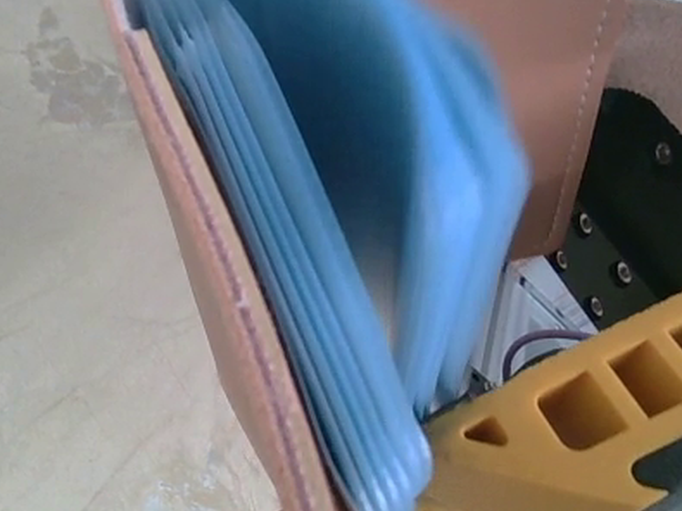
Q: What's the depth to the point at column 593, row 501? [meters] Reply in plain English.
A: The camera is separated from the point at column 593, row 501 by 0.096 meters.
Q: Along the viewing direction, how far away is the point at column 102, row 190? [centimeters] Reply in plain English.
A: The estimated depth of the point at column 102, row 190 from the camera is 45.0 centimeters.
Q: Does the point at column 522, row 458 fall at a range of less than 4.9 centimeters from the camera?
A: No
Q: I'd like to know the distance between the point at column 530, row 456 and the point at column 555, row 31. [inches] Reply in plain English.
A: The distance from the point at column 530, row 456 to the point at column 555, row 31 is 3.1 inches.
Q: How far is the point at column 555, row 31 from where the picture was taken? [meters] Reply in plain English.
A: The distance from the camera to the point at column 555, row 31 is 0.129 meters.
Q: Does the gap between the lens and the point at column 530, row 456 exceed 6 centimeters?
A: Yes
